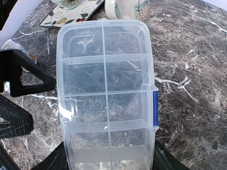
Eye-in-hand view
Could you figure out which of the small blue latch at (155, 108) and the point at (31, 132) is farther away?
the point at (31, 132)
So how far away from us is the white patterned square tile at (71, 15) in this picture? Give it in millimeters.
The depth is 339 mm.
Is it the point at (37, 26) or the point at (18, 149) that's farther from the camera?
The point at (37, 26), by depth.
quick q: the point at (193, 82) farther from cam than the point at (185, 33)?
Nope
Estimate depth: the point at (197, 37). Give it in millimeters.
About 233 mm from the camera.
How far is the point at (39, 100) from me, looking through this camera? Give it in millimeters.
Around 258 mm.
